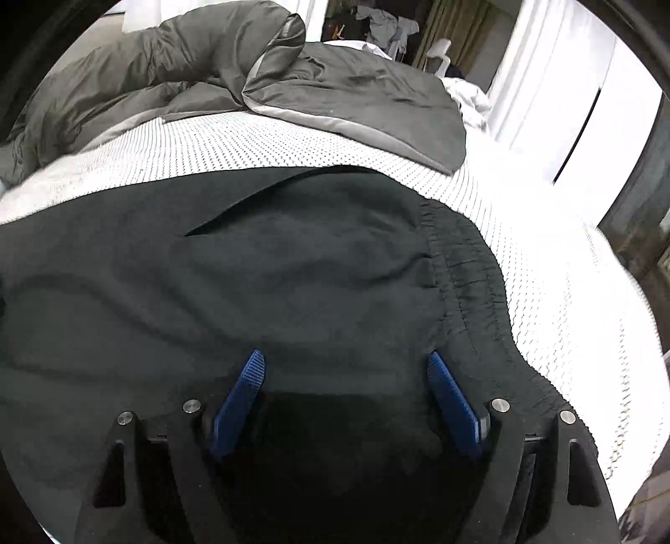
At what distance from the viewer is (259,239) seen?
137 millimetres

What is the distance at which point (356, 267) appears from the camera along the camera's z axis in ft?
0.449

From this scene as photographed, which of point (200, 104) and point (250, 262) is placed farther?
point (200, 104)

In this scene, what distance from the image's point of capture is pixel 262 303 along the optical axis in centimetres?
12.2

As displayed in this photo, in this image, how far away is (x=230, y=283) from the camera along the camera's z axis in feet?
0.402

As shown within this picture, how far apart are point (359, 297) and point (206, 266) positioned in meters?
0.083

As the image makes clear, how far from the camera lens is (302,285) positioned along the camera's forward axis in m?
0.129

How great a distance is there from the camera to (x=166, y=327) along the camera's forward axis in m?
0.105

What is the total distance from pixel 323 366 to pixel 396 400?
35 mm

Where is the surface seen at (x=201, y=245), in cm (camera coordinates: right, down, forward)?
(-8.0, -2.3, 13.0)

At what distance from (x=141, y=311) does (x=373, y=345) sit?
121 mm

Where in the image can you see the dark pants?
(251,284)

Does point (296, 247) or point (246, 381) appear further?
point (296, 247)

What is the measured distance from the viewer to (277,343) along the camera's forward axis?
0.370 ft

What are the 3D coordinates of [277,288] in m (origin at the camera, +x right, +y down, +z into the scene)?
(-0.033, 0.002, 0.126)

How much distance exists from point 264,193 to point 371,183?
0.068 metres

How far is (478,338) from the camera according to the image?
0.123 metres

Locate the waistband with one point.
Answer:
[469,268]

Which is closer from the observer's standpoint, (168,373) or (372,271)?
(168,373)
